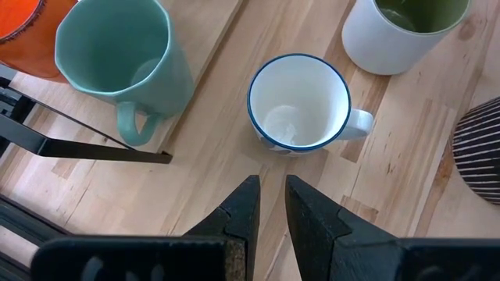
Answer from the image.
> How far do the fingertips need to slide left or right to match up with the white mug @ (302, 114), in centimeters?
right 5.2cm
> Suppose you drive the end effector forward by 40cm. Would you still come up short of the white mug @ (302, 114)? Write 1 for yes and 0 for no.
0
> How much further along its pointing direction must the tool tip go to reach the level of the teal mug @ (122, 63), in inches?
6.4in
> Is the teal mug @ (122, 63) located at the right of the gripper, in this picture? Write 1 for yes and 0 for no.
0
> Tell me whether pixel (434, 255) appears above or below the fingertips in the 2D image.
below
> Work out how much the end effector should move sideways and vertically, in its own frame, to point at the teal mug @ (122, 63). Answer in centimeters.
left 13.8cm, then up 4.4cm
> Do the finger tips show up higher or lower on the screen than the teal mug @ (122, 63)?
lower
